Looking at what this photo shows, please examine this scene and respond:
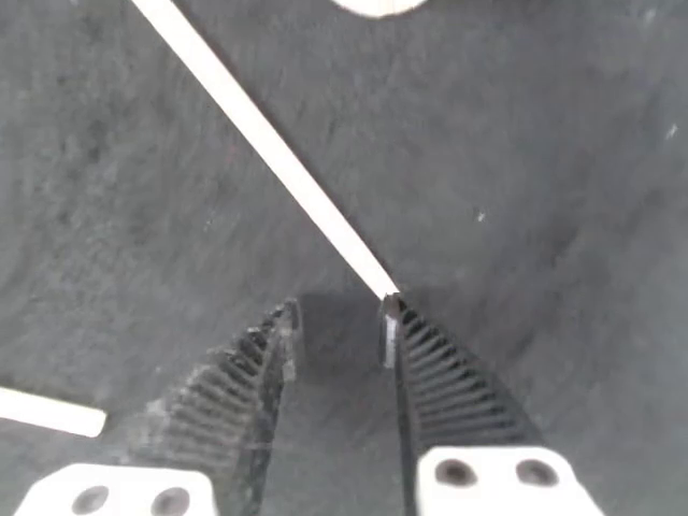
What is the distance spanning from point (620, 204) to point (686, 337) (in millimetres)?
47

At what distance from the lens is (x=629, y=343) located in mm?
139

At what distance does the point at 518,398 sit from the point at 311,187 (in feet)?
0.277

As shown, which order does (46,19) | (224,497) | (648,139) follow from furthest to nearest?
(648,139) → (46,19) → (224,497)

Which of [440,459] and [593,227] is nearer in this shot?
[440,459]

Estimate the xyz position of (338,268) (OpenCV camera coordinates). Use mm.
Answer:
(0, 4, 124)

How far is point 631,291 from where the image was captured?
0.135 meters

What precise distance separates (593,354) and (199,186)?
11.7 centimetres

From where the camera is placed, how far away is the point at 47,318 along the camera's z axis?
11.9 cm

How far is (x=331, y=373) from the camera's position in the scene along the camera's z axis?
0.431ft

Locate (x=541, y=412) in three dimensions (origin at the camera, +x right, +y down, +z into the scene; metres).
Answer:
(0.059, 0.047, 0.142)

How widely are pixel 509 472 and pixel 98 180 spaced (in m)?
0.102

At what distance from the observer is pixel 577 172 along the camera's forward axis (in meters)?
0.124

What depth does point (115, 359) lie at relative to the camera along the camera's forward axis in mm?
124

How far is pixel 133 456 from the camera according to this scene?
0.263 feet

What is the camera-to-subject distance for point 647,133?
124 mm

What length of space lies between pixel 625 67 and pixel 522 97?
2.6 centimetres

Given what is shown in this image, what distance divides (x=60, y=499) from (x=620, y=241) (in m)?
0.136

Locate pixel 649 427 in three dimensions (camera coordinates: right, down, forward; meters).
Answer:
(0.095, 0.054, 0.148)

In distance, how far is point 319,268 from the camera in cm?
12.3

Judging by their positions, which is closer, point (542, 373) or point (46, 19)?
point (46, 19)

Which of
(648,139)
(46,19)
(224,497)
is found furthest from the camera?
(648,139)
